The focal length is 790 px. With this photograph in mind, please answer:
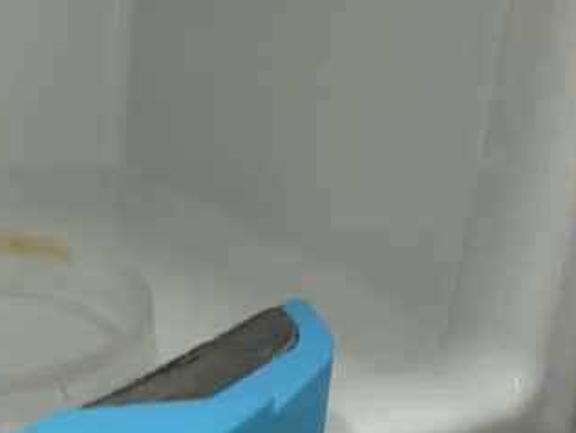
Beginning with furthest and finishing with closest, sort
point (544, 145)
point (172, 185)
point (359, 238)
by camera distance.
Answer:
point (172, 185)
point (359, 238)
point (544, 145)

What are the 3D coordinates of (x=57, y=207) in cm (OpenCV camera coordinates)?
(-10.0, -0.4, 33.8)

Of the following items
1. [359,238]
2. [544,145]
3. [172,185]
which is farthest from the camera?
[172,185]

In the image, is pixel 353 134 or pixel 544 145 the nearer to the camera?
pixel 544 145

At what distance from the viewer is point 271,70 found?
0.304m

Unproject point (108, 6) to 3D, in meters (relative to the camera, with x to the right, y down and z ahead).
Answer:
(-0.090, -0.106, 0.395)

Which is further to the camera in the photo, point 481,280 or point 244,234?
point 244,234

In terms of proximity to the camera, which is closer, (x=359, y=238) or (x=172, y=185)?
(x=359, y=238)

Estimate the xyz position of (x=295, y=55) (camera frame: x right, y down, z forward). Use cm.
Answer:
(0.2, -5.9, 29.2)

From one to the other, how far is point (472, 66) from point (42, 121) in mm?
241

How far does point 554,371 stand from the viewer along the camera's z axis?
8.58 inches

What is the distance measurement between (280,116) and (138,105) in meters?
0.123

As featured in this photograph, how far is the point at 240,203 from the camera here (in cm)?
32.5

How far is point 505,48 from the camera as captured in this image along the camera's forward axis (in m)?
0.216

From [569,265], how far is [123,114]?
0.863 ft

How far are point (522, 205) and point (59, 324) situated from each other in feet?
0.402

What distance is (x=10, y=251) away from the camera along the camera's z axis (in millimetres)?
228

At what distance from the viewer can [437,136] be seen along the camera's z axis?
238 mm

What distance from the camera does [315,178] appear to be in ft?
0.937

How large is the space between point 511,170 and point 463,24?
44mm

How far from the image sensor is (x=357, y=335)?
0.797 ft

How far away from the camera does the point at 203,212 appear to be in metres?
0.343

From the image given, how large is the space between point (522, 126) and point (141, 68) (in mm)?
228
